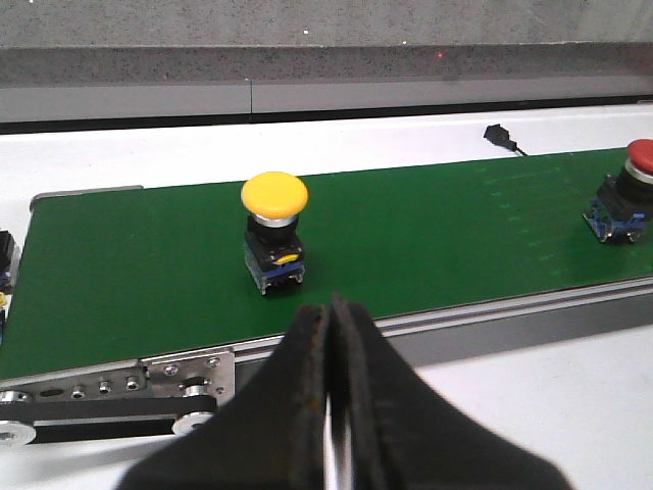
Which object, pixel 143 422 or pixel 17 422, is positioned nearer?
pixel 17 422

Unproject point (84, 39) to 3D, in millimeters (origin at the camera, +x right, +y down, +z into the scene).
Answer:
(-235, -177, 488)

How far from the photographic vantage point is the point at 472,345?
0.392 m

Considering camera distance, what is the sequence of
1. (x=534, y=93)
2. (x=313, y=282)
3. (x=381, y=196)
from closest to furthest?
(x=313, y=282) → (x=381, y=196) → (x=534, y=93)

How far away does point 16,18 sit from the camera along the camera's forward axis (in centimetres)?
50.2

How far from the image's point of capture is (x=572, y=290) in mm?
353

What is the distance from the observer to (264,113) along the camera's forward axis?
58.8 cm

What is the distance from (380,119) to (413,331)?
34.1 centimetres

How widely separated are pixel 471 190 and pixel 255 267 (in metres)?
0.205

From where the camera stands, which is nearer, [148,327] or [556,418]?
[148,327]

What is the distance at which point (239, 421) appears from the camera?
6.9 centimetres

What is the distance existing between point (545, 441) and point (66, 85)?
20.76 inches

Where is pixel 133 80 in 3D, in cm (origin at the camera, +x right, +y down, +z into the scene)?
(-20.0, -14.6, 51.8)

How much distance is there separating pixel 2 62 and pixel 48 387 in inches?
13.87

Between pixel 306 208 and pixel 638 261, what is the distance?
251 mm

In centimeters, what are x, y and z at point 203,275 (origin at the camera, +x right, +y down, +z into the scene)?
(-8.3, 3.5, 33.4)

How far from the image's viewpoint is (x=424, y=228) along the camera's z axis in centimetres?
38.4

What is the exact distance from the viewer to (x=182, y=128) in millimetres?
564

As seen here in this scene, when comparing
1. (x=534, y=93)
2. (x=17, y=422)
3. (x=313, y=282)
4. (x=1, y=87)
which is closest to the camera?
(x=17, y=422)

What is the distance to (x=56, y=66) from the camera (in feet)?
1.611

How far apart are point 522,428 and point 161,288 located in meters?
0.263

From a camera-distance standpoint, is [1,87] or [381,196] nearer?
[381,196]

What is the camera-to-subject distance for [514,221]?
1.307 feet
